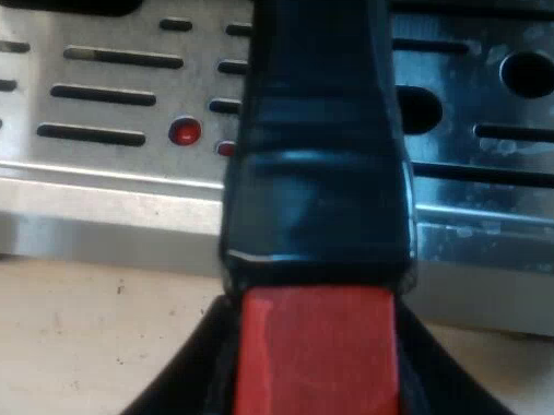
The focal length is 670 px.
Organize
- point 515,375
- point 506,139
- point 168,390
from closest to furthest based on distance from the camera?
1. point 168,390
2. point 506,139
3. point 515,375

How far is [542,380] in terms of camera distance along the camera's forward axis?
23.0cm

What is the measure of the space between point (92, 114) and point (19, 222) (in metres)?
0.043

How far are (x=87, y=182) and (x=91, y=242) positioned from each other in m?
0.024

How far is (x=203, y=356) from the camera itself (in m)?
0.088

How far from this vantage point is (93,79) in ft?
0.757

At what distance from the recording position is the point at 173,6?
23.9cm

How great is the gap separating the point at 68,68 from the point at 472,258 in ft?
0.487

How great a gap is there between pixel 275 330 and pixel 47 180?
152 millimetres

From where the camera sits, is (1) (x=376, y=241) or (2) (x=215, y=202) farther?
(2) (x=215, y=202)

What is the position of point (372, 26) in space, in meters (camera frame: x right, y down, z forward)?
(0.015, -0.029, 0.107)

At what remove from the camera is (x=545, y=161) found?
0.654ft

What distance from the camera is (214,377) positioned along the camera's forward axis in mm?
84

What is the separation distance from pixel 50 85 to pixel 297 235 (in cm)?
16.8

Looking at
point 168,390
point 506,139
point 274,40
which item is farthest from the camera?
point 506,139

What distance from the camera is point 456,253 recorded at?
19.3cm

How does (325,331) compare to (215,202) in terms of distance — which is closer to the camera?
(325,331)

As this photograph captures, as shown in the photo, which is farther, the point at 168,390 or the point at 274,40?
the point at 274,40

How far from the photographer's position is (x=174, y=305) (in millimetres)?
253

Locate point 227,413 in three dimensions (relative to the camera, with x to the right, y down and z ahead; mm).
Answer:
(-6, 26, 84)

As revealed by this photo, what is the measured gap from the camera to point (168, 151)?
0.709 ft

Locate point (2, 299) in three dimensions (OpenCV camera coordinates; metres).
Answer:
(-0.104, 0.035, 0.260)
